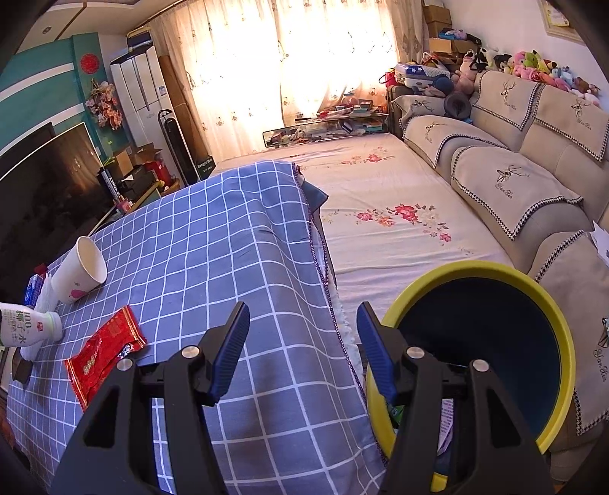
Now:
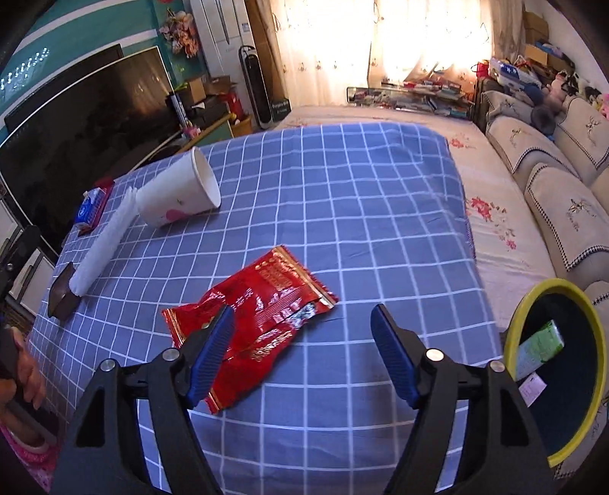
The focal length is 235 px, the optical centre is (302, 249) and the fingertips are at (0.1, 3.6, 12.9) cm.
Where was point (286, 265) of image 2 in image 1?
[122, 319]
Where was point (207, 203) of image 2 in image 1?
[93, 281]
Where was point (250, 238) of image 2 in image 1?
[116, 302]
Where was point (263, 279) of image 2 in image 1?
[108, 331]
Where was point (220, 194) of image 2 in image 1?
[106, 271]
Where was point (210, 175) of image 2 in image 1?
[98, 257]
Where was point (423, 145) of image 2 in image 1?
[261, 181]
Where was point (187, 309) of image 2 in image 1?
[73, 358]
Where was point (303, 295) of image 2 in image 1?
[125, 339]
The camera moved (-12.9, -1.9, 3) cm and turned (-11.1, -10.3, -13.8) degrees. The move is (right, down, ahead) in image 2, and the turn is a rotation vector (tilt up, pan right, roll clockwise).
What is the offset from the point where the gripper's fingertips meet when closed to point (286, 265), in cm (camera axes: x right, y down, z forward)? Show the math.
In image 1: (122, 319)
Lens distortion: too large to triangulate
Estimated depth: about 16.6 cm
Right of the camera = (x - centre x) * depth / focal length = (286 - 302) * 16.6 / 235 = -1.1 cm
Down from the camera = (y - centre y) * depth / focal length = (265 - 249) * 16.6 / 235 = 1.1 cm
From the fingertips = (right, down, depth) - fingertips = (-1.1, 1.1, 16.6) - (0.1, 3.6, 12.9) = (-1.2, -2.5, 3.7) cm
Between the fingers? no
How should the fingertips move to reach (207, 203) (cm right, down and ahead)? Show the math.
In image 1: (93, 281)
Lens distortion: too large to triangulate
Estimated depth: about 21.9 cm
Right of the camera: about -9.6 cm
Down from the camera: about -4.6 cm
From the fingertips = (right, down, depth) - fingertips = (-9.6, -4.6, 21.9) - (0.1, 3.6, 12.9) = (-9.7, -8.2, 9.0) cm
Between the fingers? no
